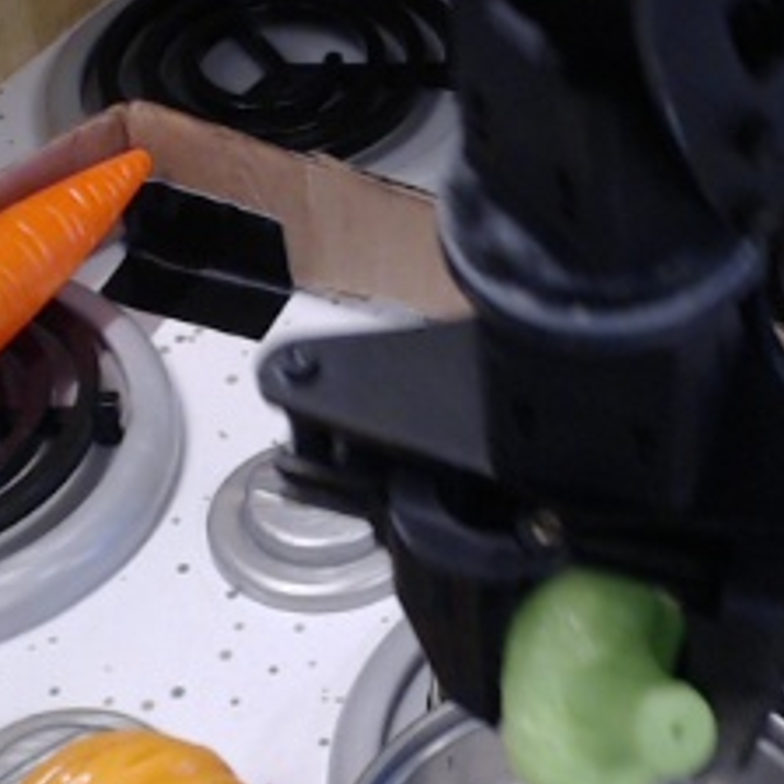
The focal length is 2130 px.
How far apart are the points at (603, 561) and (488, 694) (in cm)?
4.1
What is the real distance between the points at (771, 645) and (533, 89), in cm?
9.9
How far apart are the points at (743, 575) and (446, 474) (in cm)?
4.5
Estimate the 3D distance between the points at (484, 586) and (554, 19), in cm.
11.5
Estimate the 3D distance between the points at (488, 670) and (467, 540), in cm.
3.8
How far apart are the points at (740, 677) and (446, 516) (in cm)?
4.9
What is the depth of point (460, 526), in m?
0.308
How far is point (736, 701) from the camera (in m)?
0.314
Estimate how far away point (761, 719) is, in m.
0.317
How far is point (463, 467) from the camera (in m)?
0.294
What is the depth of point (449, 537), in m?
0.307
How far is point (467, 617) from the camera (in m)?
0.318
